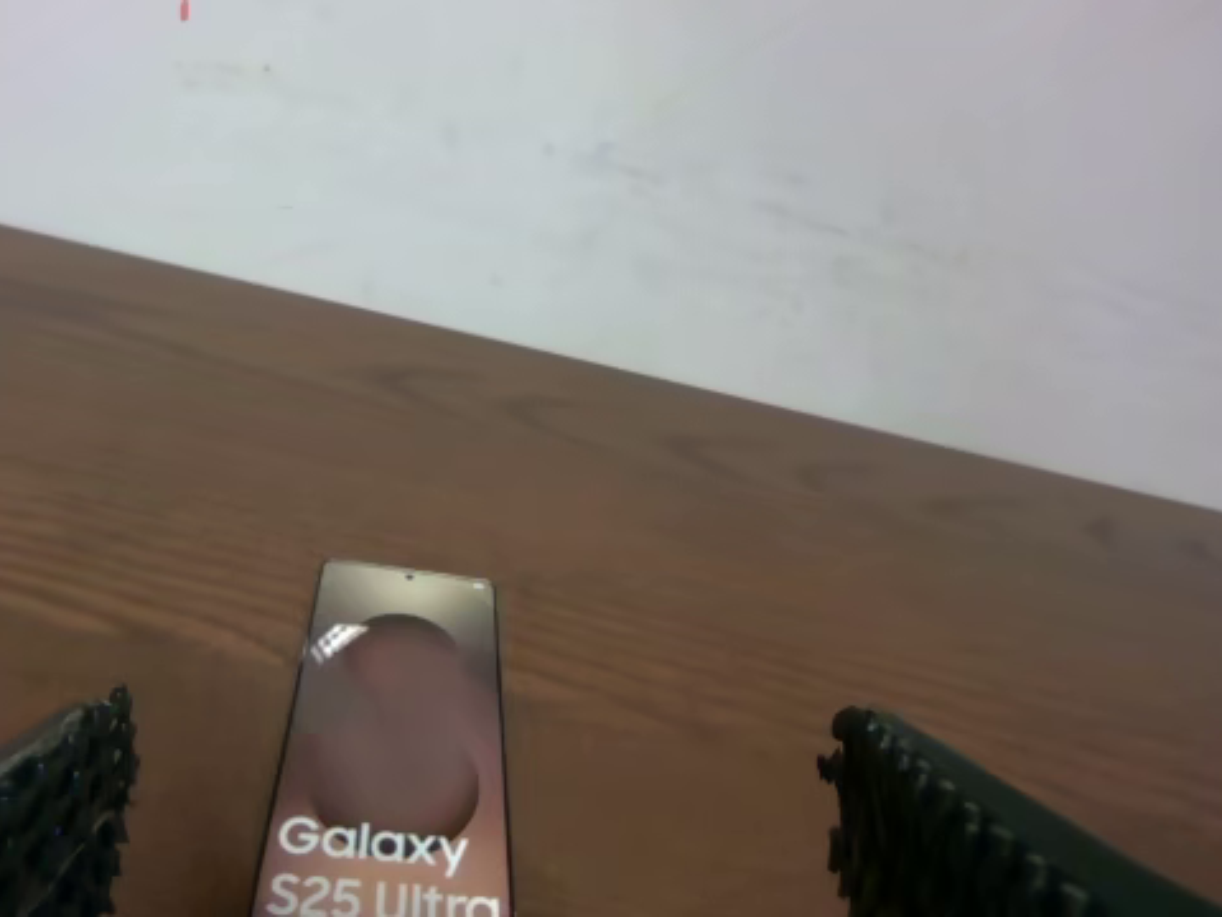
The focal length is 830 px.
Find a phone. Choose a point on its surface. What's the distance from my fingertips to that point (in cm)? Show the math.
Where the fingertips would meet: at (495, 752), depth ≈ 9.5 cm
Phone: at (385, 831), depth ≈ 25.6 cm
Ahead = object depth - fingertip depth = 25.6 - 9.5 = 16.1 cm
Right of the fingertips ≈ -3.6 cm
Down from the fingertips ≈ 8.2 cm
Straight-line distance = √(ahead² + right² + down²) = √(16.1² + (-3.6)² + 8.2²) = 18.4 cm
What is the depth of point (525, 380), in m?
0.57
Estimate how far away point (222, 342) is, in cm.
51.0
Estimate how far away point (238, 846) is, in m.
0.25
